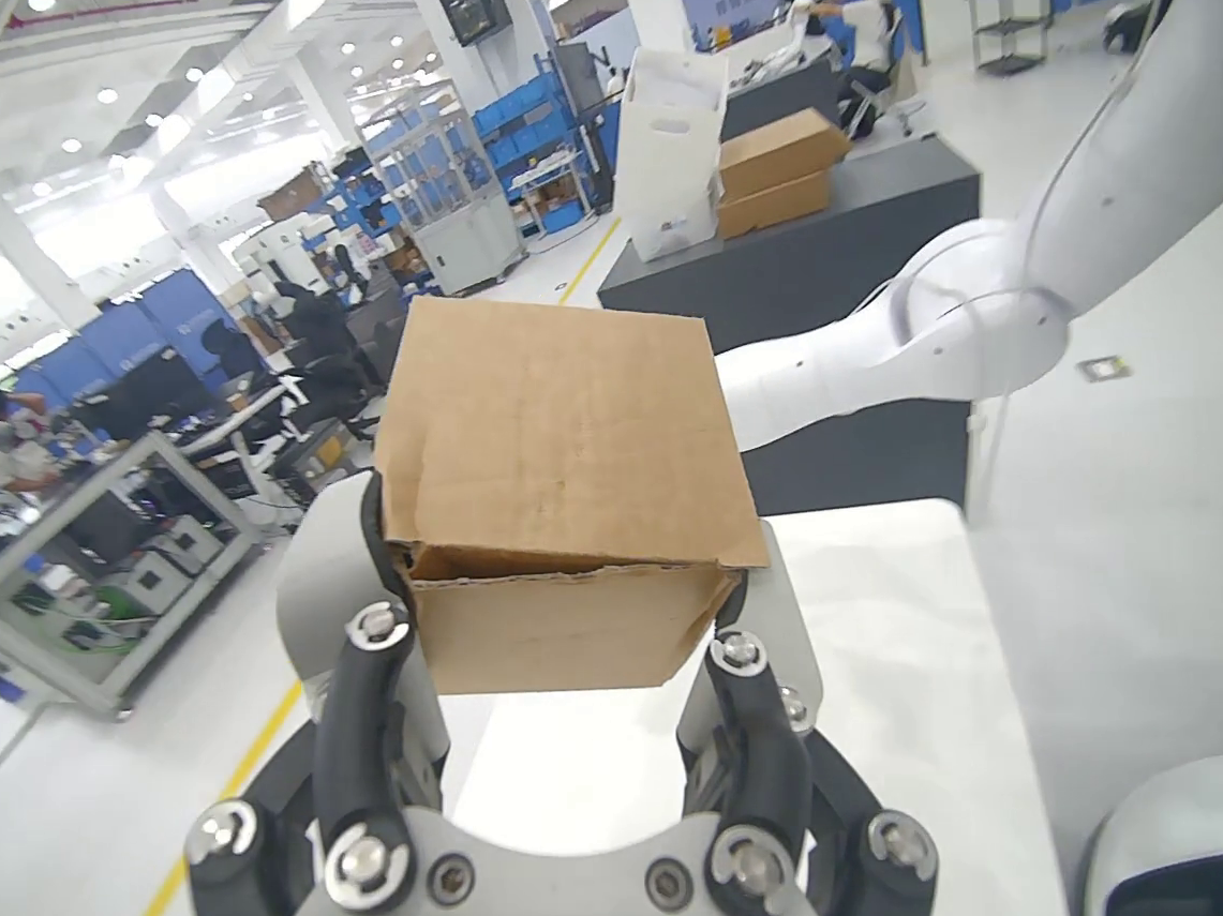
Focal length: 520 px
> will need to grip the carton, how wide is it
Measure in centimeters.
7.8 cm
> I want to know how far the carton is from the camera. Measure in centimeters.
11.1 cm
